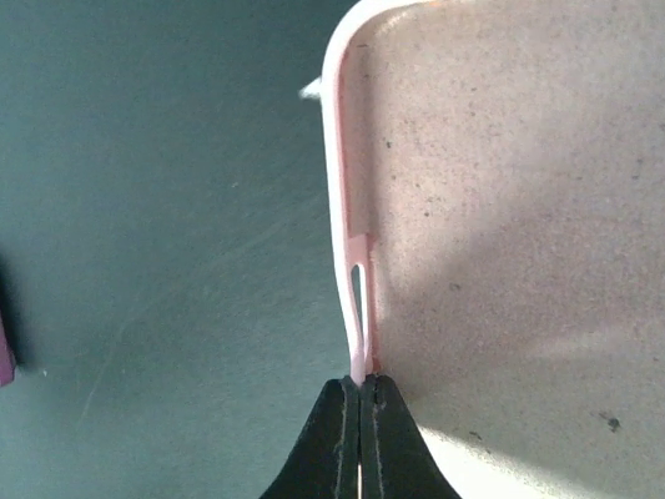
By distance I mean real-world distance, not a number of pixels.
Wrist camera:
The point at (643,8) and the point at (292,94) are 6.0 centimetres apart.
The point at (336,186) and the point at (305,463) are 4.4 centimetres apart.
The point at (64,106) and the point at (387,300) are 11.8 centimetres apart.
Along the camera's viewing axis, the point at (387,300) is 9.0 centimetres out.
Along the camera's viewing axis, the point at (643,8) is 5.5 centimetres out.
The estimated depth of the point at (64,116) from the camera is 14.7 centimetres.
